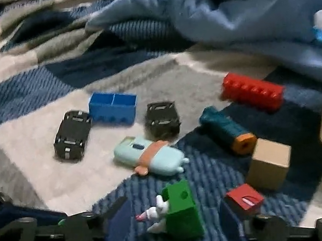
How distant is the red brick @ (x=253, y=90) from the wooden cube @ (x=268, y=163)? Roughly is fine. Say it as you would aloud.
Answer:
One hundred twenty-seven millimetres.
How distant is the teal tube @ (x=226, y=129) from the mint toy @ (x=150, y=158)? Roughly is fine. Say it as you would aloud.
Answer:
Seventy-five millimetres.
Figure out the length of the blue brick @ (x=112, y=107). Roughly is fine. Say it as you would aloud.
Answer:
Forty-nine millimetres.
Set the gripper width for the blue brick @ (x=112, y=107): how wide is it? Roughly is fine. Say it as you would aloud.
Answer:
Thirty-four millimetres.
